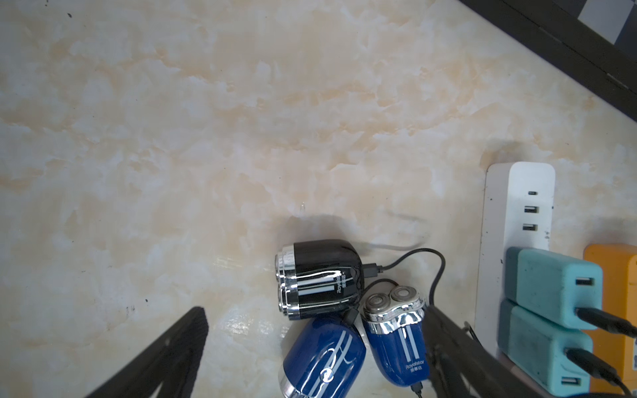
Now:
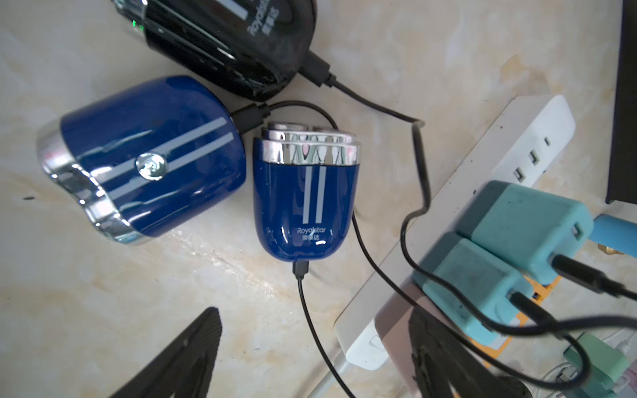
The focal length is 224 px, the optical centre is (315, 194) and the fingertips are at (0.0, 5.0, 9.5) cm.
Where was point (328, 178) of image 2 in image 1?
[413, 330]
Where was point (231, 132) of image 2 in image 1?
[350, 334]
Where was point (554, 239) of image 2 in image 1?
[568, 299]
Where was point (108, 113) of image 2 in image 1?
[299, 358]
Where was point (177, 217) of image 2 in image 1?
[346, 391]
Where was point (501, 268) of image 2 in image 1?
[546, 333]
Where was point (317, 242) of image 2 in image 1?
[422, 370]
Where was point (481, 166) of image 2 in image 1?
[495, 237]
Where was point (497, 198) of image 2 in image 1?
[517, 267]
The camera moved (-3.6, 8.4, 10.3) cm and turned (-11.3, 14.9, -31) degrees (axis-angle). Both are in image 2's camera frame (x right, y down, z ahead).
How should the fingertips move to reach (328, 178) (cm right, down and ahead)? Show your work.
Same point in image 1: (413, 330)
Lens distortion: small, but non-square pixels can throw off triangulation
Estimated depth: about 10.5 cm
Right of the camera = (x - centre x) * depth / focal length = (328 - 315) * 10.5 / 224 = 0.6 cm
Down from the camera = (y - centre y) * depth / focal length = (178 - 194) * 10.5 / 224 = -0.8 cm
Offset = (right, down, depth) - fingertips = (0.6, -0.8, 10.5) - (0.0, 5.0, 9.5) = (0.6, -5.8, 1.0) cm
Between the fingers? no
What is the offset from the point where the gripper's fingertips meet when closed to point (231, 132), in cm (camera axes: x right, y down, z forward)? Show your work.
Same point in image 1: (350, 334)
Lens distortion: small, but non-square pixels can throw off triangulation
Estimated depth: about 9.7 cm
Right of the camera: about -3.6 cm
Down from the camera: about -2.5 cm
Offset = (right, down, depth) - fingertips = (-3.6, -2.5, 9.7) - (0.0, 5.0, 9.5) = (-3.6, -7.5, 0.2) cm
Between the fingers? no
